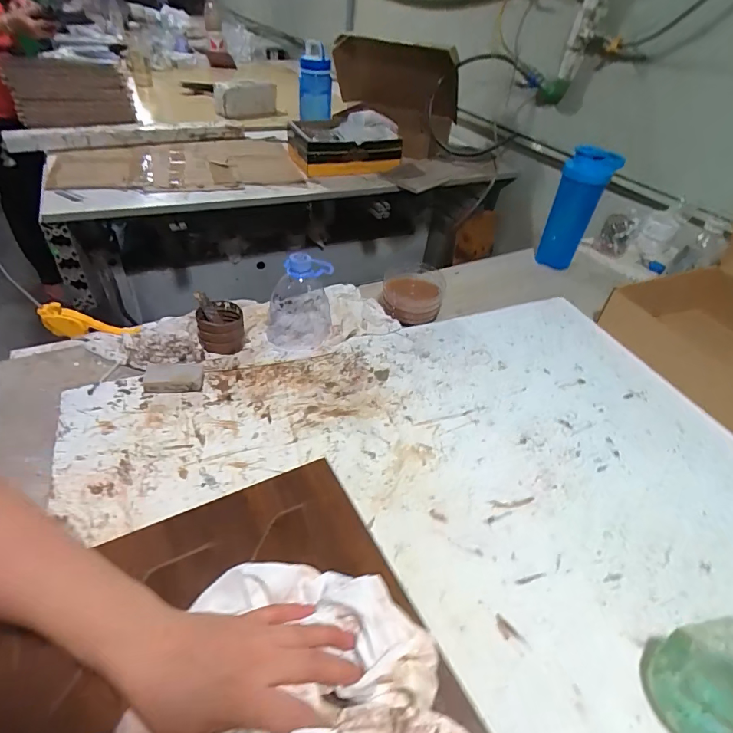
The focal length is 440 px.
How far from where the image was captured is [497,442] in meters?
0.57

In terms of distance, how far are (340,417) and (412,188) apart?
3.363 ft

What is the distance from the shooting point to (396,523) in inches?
18.30

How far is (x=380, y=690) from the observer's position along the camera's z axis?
1.062 ft

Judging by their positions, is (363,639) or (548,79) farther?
(548,79)

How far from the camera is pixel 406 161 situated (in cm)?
139.3

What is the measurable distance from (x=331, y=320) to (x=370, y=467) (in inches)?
10.62

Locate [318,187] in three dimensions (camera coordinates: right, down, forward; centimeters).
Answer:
(-13.8, -51.4, 126.8)

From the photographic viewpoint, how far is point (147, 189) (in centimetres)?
114.8

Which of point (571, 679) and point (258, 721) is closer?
point (258, 721)

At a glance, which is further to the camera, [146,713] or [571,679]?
[571,679]

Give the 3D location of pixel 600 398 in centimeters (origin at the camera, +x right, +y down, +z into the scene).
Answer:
(34.1, 4.6, 64.2)

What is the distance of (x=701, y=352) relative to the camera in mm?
830

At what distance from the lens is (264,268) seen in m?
1.68

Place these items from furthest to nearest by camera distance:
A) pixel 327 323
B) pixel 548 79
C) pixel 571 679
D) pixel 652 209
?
pixel 548 79, pixel 652 209, pixel 327 323, pixel 571 679

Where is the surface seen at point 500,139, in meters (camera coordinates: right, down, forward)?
(0.440, -0.749, 1.458)

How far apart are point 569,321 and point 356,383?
41.7 centimetres

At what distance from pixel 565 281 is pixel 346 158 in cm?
74.6

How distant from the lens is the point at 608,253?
3.383 ft

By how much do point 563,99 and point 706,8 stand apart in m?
0.40

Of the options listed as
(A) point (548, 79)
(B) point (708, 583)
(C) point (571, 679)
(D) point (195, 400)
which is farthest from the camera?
(A) point (548, 79)

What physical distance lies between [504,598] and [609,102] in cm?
131.1

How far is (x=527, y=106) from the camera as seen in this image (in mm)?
1343
